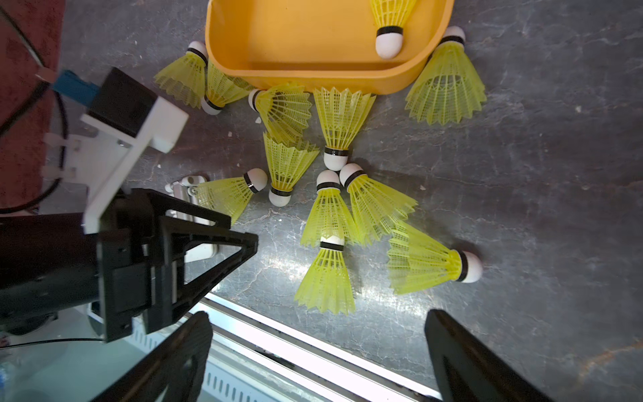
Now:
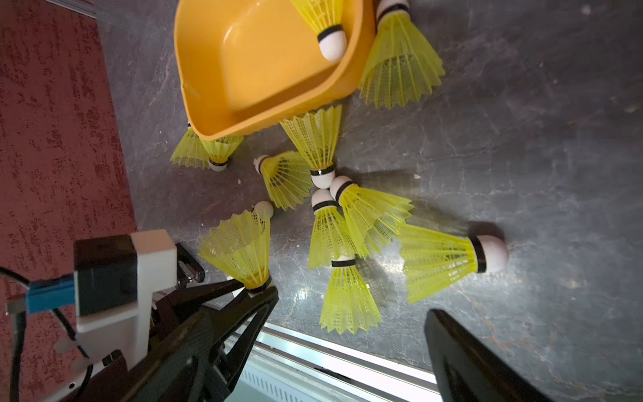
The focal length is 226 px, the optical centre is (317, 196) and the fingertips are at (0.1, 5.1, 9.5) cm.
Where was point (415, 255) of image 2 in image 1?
[404, 255]
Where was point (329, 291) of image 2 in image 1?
[312, 270]
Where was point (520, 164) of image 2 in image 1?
[506, 203]
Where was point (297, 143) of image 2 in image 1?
[324, 115]
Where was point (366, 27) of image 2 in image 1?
[438, 42]
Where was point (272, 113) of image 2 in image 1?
[310, 75]
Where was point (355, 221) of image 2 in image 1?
[368, 206]
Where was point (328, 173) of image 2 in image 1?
[342, 156]
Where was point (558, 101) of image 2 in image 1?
[544, 165]
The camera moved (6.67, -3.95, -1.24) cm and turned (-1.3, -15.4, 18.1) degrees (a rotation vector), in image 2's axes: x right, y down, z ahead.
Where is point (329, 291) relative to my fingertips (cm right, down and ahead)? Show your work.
Same point in image 1: (312, 270)
Lens distortion: small
Without the rotation = (312, 270) rotated by (1.3, 15.4, -18.1) degrees = (396, 256)
Shift in x = 396 - 329 = 67 px
Pixels from centre = 396 - 317 = 79 px
Depth = (focal length × move right - pixels from centre × move ahead) / shift = (226 × 6.67 - 79 × (-1.24)) / 67 = (1507.42 - (-97.96)) / 67 = 1605.38 / 67 = 24.0 cm
Right of the camera ≈ 1.3 cm
Down from the camera ≈ 9.4 cm
Offset = (right, down, depth) - fingertips = (1.3, 9.4, 24.0) - (0.1, 5.1, 9.5) = (1.2, 4.3, 14.5) cm
Would closing now pinch that exact spot? no
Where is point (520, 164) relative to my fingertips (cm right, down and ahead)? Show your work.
Same point in image 1: (506, 203)
Lens distortion: small
Without the rotation = (506, 203) rotated by (1.3, 15.4, -18.1) degrees = (631, 108)
Shift in x = 631 - 520 = 111 px
Pixels from centre = 631 - 317 = 314 px
Depth = (focal length × move right - pixels from centre × move ahead) / shift = (226 × 6.67 - 314 × (-1.24)) / 111 = (1507.42 - (-389.36)) / 111 = 1896.78 / 111 = 17.1 cm
Right of the camera ≈ 15.5 cm
Down from the camera ≈ -2.3 cm
Offset = (right, down, depth) - fingertips = (15.5, -2.3, 17.1) - (0.1, 5.1, 9.5) = (15.4, -7.4, 7.6) cm
Would closing now pinch that exact spot? no
